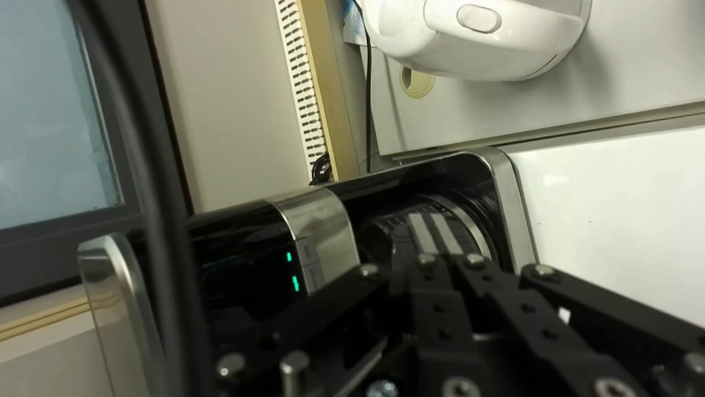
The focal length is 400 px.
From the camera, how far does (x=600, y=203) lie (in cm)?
36.8

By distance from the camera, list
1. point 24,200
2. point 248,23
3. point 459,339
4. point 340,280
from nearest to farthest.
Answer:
point 459,339 → point 340,280 → point 24,200 → point 248,23

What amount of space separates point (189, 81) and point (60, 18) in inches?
6.94

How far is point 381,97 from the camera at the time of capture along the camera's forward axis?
2.344ft

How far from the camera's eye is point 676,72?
0.425 metres

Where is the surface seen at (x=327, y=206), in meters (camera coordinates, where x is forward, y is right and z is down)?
(0.263, -0.016, 0.004)

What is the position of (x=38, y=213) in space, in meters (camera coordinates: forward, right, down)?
(0.489, -0.379, 0.016)

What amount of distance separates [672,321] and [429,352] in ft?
0.216

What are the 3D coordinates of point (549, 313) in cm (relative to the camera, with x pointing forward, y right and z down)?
(9.7, 4.7, 2.7)

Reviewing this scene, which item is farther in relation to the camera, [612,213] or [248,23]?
[248,23]

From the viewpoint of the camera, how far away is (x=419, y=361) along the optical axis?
0.275ft

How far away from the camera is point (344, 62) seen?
69.7cm

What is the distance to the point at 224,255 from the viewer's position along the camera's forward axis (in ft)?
0.739

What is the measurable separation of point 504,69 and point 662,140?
0.166m

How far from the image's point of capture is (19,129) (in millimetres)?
498

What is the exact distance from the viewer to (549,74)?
20.13 inches

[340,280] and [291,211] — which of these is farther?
[291,211]

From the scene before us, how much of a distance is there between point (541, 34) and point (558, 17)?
0.081 ft

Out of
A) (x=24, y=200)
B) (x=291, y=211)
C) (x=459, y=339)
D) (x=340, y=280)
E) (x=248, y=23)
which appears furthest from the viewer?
(x=248, y=23)

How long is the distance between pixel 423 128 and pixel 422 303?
0.591m

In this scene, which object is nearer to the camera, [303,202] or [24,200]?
[303,202]

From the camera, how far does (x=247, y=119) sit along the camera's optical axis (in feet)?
1.969

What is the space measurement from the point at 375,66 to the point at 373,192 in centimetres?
40.2
